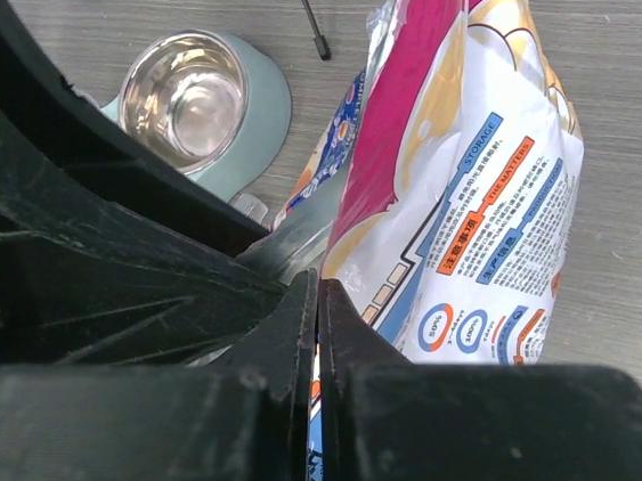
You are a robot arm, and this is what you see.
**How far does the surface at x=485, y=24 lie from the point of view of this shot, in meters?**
Roughly 0.160 m

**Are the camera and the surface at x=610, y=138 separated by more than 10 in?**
Yes

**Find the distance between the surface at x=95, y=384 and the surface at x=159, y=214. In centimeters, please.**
Roughly 11.5 cm

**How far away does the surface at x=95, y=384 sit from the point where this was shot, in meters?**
Roughly 0.034 m

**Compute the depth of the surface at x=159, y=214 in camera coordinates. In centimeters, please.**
Roughly 14.3 cm

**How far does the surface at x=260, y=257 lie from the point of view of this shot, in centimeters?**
Roughly 14.8 cm

